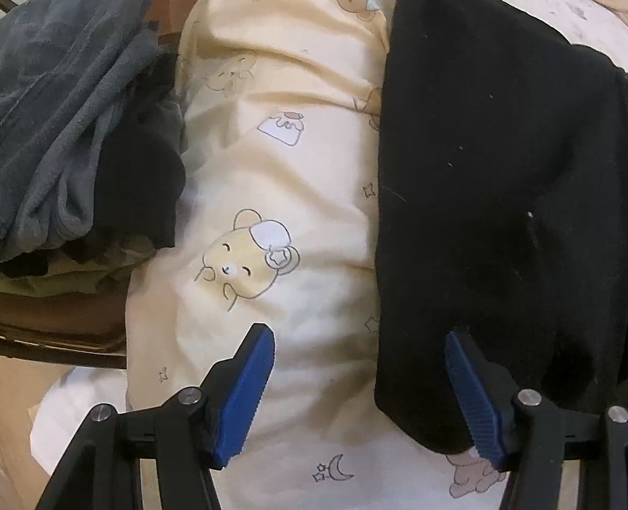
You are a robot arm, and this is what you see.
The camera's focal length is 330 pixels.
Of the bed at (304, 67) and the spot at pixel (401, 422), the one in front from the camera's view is the spot at pixel (401, 422).
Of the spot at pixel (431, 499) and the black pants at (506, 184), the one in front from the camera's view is the spot at pixel (431, 499).
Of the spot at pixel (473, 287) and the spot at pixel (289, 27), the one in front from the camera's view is the spot at pixel (473, 287).
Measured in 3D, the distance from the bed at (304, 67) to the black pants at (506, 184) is 167 millimetres.
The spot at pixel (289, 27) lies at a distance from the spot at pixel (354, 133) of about 118 millimetres.
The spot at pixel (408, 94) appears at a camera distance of 201 millimetres.
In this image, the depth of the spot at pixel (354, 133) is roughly 206 millimetres.
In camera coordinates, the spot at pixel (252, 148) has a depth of 196 millimetres.
